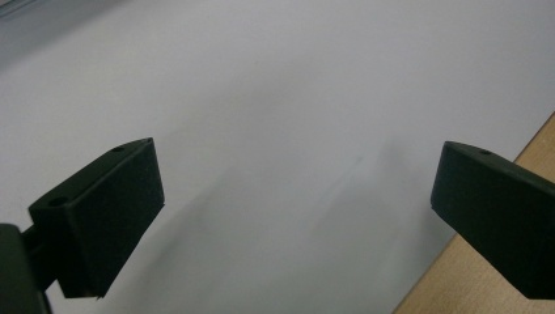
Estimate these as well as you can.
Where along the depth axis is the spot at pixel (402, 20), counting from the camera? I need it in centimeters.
15.6
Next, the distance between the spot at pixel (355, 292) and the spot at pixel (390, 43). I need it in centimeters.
12.3
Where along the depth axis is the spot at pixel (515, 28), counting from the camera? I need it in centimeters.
15.1
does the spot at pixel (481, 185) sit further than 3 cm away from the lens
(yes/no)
Yes.
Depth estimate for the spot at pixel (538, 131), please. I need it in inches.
5.0
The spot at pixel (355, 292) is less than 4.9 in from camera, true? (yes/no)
Yes.
